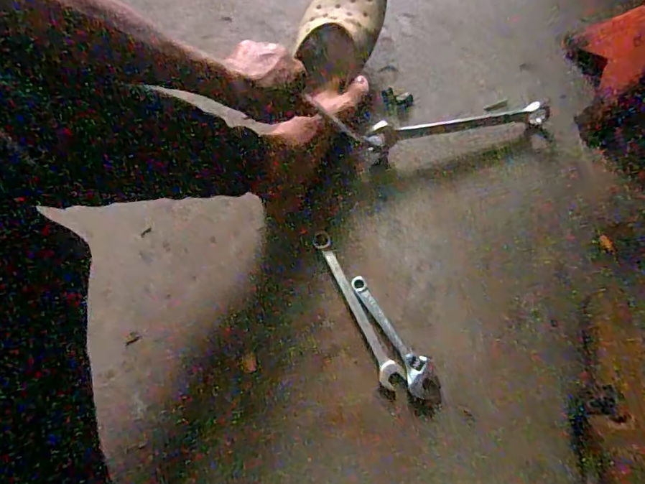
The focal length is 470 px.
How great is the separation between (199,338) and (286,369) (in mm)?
108

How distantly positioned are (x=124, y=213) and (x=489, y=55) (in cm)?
60.7

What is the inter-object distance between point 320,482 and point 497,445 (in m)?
0.17

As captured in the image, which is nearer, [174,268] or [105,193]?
[105,193]

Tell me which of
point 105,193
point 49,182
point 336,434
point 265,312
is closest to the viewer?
point 49,182

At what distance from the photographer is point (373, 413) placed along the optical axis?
19.69 inches

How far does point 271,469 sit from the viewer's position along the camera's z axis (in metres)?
0.46

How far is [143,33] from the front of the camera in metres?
0.34

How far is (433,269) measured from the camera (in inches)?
22.97

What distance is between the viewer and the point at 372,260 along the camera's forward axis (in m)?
0.58

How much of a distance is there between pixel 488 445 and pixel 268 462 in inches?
8.42

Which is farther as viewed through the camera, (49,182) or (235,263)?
(235,263)

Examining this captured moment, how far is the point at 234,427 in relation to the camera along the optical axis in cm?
49.8

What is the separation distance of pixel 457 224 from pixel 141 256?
1.303 ft

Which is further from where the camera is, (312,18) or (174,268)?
(312,18)

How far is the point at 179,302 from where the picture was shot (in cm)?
57.0

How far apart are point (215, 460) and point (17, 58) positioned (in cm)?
38.3

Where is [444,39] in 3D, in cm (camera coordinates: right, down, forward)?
(19.9, -32.8, 77.1)

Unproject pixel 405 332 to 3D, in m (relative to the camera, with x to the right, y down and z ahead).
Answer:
(0.095, 0.103, 0.545)

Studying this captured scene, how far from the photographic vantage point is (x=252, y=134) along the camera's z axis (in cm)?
51.7

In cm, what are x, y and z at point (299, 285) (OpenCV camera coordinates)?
(-2.8, 5.3, 58.0)

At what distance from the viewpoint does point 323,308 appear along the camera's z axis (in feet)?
1.86

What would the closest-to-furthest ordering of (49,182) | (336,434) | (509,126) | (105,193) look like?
1. (49,182)
2. (105,193)
3. (336,434)
4. (509,126)
